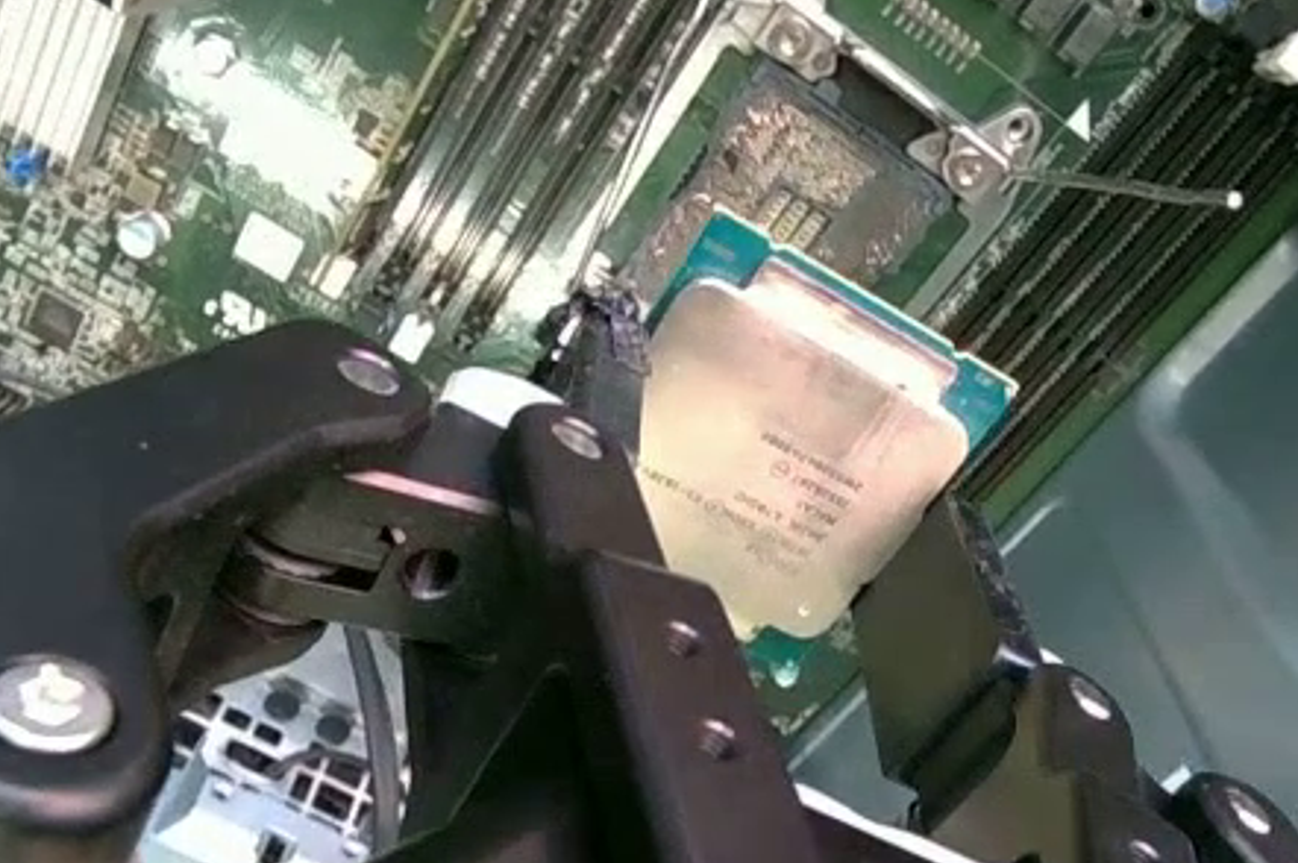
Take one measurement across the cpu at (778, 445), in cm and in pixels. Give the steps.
Physical size ≈ 4.2 cm
Endpoints: (649, 367), (913, 527)
Size in the image = sqrt((913 - 649)^2 + (527 - 367)^2) = 309 px
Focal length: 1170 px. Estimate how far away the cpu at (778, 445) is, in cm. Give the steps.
Distance = focal length * physical size / size in the image = 1170 * 4.2 / 309 = 15.9 cm
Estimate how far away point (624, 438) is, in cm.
12.7
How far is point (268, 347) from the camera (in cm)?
10.3
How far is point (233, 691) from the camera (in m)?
0.348
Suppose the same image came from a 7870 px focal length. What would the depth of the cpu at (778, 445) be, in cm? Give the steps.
Distance = focal length * physical size / size in the image = 7870 * 4.2 / 309 = 107.0 cm
